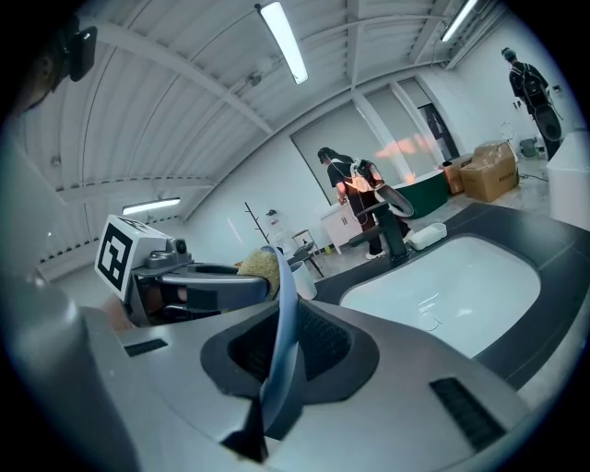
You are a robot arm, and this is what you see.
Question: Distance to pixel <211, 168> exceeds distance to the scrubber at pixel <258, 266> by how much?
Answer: Roughly 2.57 metres.

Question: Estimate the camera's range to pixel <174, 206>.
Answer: Roughly 3.04 metres.

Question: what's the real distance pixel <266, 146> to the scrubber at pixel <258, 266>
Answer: Roughly 3.31 metres.

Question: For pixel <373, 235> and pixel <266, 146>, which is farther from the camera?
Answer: Pixel <266, 146>.

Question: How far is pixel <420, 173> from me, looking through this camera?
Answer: Roughly 2.10 metres.

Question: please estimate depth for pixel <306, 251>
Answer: Roughly 2.24 metres.

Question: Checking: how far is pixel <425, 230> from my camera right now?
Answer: Roughly 0.35 metres.

